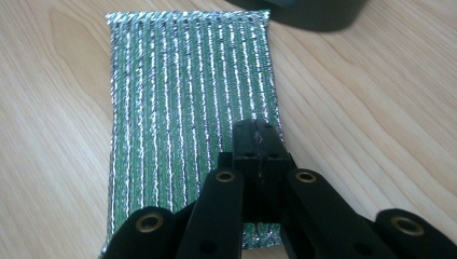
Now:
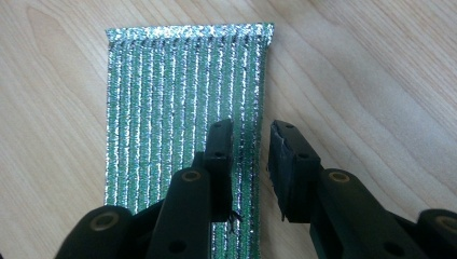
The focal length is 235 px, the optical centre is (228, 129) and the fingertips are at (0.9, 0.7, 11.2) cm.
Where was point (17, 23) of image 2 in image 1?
[34, 21]
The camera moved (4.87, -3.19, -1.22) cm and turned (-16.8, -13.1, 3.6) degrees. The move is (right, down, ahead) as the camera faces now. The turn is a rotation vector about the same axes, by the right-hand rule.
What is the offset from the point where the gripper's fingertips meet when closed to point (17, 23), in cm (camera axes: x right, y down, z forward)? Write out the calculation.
Match in image 1: (34, 21)
Lens distortion: small
Corrected for the turn = (34, 21) rotated by (16.8, 13.1, -3.6) degrees = (79, -38)
Parallax in x = 79 - 17 = 62 px
Pixels from centre = 79 - 228 = -149 px
Depth = (focal length * move right - pixels from centre * move ahead) / parallax = (235 * 4.87 - (-149) * (-1.22)) / 62 = (1144.45 - 181.78) / 62 = 962.67 / 62 = 15.5 cm
Right of the camera = (x - centre x) * depth / focal length = (17 - 228) * 15.5 / 235 = -13.9 cm
Down from the camera = (y - centre y) * depth / focal length = (23 - 129) * 15.5 / 235 = -7.0 cm
From the fingertips = (right, down, depth) - fingertips = (-13.9, -7.0, 15.5) - (0.9, 0.7, 11.2) = (-14.8, -7.7, 4.3) cm
Would the fingertips close on that exact spot? no
